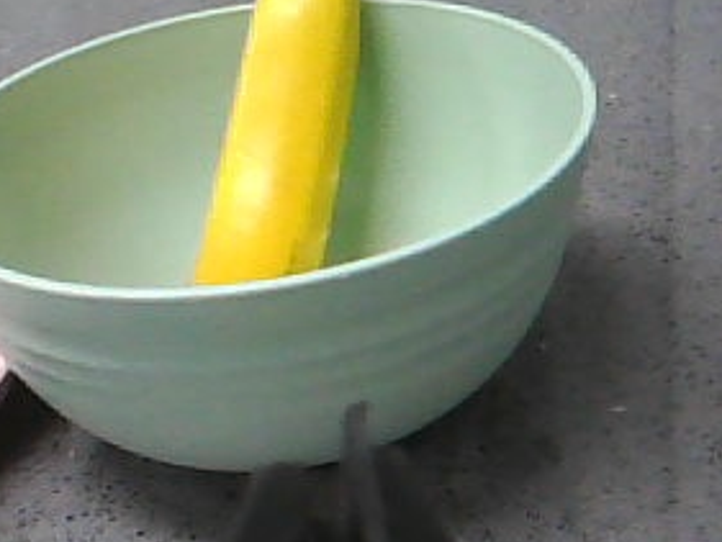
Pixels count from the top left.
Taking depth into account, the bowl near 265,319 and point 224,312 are 10 millimeters apart.
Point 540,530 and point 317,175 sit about 131 millimeters from each other.
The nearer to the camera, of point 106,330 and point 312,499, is point 312,499.
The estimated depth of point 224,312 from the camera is 287 millimeters.
